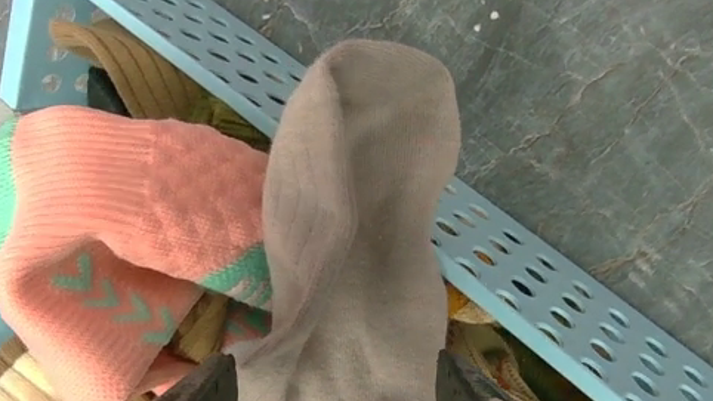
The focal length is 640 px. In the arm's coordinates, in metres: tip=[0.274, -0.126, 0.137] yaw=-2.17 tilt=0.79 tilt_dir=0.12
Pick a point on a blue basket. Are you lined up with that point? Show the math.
Blue basket: at (644, 378)
Spot straight below the gripper: (381, 334)
Offset right in the picture ~ 0.057 m
Offset up in the picture ~ -0.020 m
Picture right, in the arm's axes = (cos(yaw), sin(yaw)) = (cos(-2.17), sin(-2.17)) = (-0.564, -0.826)
Picture up, in the arm's axes = (-sin(yaw), cos(yaw)) = (0.826, -0.564)
Move = offset right * picture right + offset up * picture up = 0.057 * (-0.564, -0.826) + (-0.020) * (0.826, -0.564) = (-0.049, -0.036) m
Target = tip + move = (0.274, -0.126) + (-0.049, -0.036) = (0.225, -0.162) m
Length of the move = sqrt((-0.049)**2 + (-0.036)**2) = 0.061 m
Lined up (within 0.02 m)? 0.061 >= 0.02, so no
